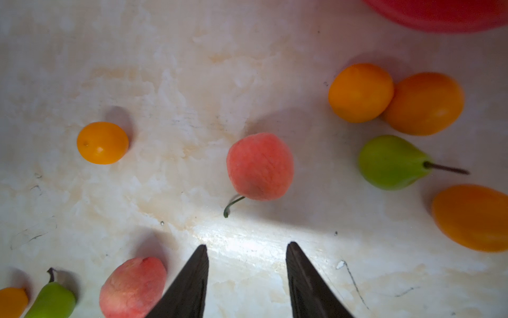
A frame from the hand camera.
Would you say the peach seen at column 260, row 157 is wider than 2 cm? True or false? true
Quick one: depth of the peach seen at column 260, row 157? 9.7 cm
